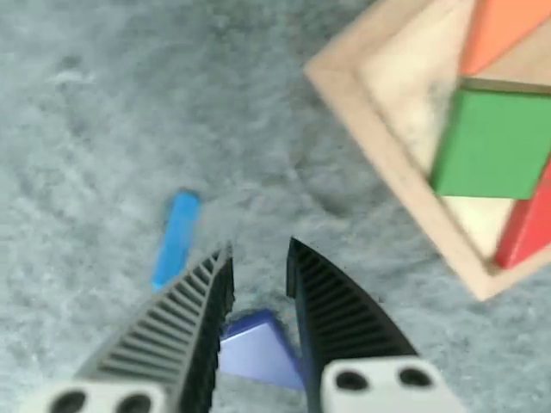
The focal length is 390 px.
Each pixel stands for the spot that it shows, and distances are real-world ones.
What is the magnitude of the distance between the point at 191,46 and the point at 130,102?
0.093ft

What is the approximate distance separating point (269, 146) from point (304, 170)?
0.016m

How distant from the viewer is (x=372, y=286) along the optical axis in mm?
170

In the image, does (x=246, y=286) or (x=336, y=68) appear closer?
(x=336, y=68)

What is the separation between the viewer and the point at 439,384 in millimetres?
73

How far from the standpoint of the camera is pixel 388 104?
0.133 m

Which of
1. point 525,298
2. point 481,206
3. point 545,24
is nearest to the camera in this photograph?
point 545,24

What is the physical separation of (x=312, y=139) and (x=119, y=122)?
0.068 metres

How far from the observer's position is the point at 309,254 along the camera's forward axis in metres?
0.120

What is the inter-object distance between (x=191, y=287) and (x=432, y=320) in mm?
126

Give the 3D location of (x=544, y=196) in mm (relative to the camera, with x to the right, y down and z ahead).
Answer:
(99, -4, 142)

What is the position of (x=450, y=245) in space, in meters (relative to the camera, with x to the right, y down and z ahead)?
(0.071, 0.015, 0.158)

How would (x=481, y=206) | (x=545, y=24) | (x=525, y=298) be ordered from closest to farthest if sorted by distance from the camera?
(x=545, y=24) → (x=481, y=206) → (x=525, y=298)

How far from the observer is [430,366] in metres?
0.077

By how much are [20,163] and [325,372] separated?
0.130m

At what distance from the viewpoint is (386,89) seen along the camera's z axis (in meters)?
0.131

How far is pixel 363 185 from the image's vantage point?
149 mm

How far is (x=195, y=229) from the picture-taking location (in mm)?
154

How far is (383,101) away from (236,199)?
63 mm

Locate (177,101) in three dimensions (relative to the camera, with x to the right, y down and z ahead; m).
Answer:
(-0.033, -0.036, 0.133)

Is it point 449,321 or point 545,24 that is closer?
point 545,24

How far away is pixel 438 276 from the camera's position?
0.554ft

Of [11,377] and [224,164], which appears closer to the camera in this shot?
[224,164]
